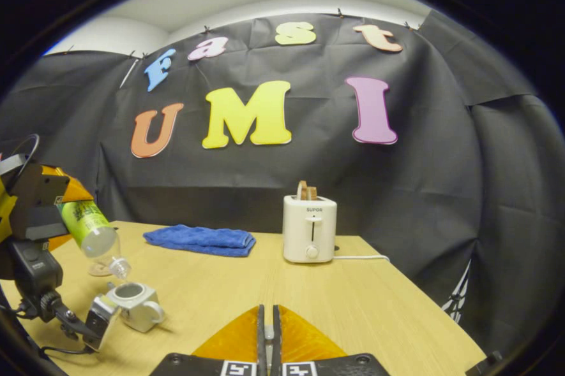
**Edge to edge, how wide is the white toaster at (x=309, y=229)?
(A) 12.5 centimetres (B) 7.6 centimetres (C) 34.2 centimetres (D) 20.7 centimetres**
A

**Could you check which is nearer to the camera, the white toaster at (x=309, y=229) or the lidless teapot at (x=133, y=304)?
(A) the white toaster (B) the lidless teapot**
B

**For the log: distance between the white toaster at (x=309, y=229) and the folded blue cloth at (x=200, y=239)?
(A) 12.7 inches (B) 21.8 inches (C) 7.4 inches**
A

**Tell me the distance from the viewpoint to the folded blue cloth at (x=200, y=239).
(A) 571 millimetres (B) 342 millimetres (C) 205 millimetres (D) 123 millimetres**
A

